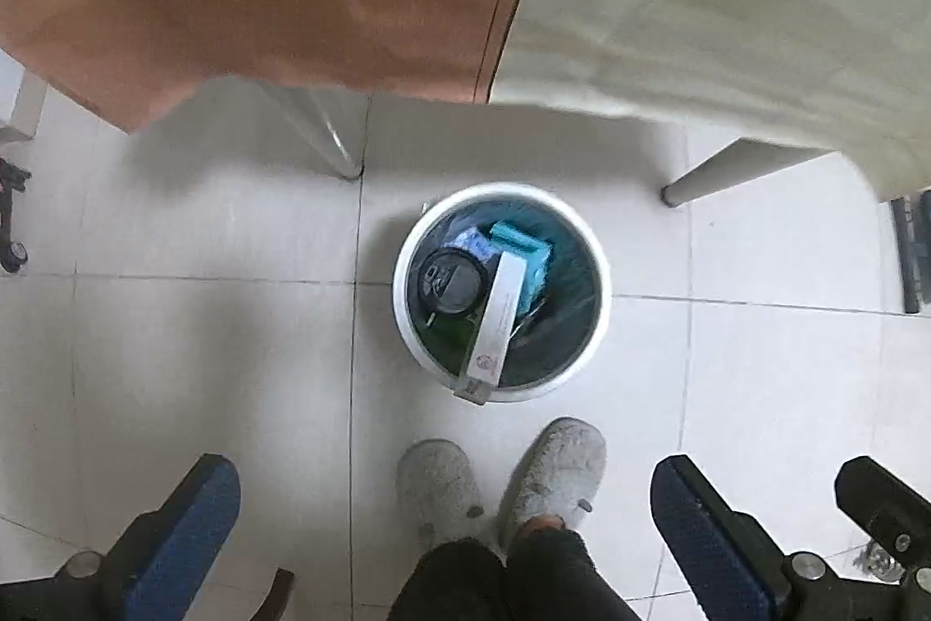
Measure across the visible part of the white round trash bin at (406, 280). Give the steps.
Physical span ~ 24.5 cm
Opposite edges: (434, 374), (569, 206)
Span in the image = sqrt((569 - 434)**2 + (374 - 206)**2) = 216 px
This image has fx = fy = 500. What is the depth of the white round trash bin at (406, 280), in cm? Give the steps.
Depth = focal length * physical span / span in the image = 500 * 24.5 / 216 = 56.7 cm
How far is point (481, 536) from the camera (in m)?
0.731
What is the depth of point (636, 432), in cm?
81.1
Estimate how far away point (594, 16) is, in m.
0.249
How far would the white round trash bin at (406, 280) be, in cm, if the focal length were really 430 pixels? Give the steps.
Depth = focal length * physical span / span in the image = 430 * 24.5 / 216 = 48.8 cm
